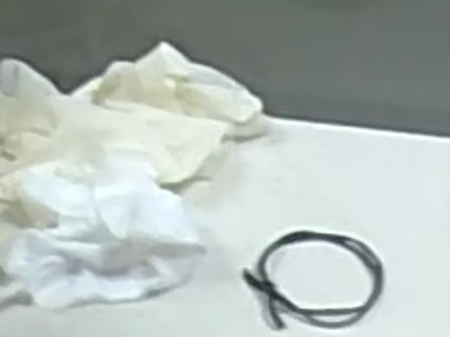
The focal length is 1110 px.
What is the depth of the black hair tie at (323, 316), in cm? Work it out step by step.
Endpoints: (243, 279), (385, 279)
Physical size ≈ 7.4 cm
Apparent size = 385 - 243 = 142 px
Depth = focal length · physical size / apparent size = 1110 · 7.4 / 142 = 57.8 cm
